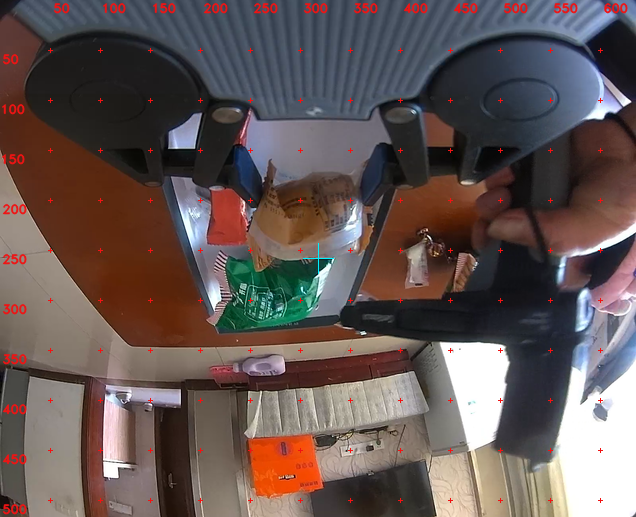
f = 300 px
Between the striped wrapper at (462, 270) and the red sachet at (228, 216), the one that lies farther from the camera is the striped wrapper.
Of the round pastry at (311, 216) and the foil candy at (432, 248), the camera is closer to the round pastry.
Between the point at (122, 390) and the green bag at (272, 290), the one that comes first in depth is the green bag at (272, 290).
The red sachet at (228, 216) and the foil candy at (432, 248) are 0.24 m apart.
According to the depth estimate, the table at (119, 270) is 0.29 m from the camera.
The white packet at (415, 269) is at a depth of 0.36 m.
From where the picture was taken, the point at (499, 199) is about 0.13 m away.
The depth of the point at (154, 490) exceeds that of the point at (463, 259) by 1.94 m.
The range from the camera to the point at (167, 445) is 2.66 m.
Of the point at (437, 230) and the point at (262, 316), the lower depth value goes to the point at (262, 316).
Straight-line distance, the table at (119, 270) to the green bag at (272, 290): 0.20 m.
